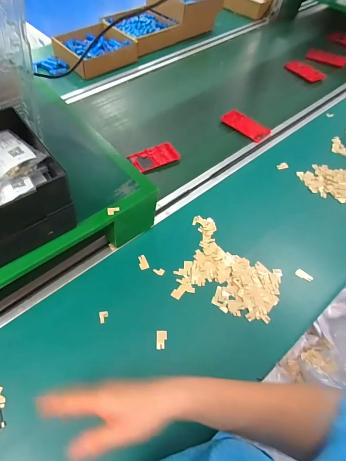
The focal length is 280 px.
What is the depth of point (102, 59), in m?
0.864
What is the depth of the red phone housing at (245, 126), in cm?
73.4
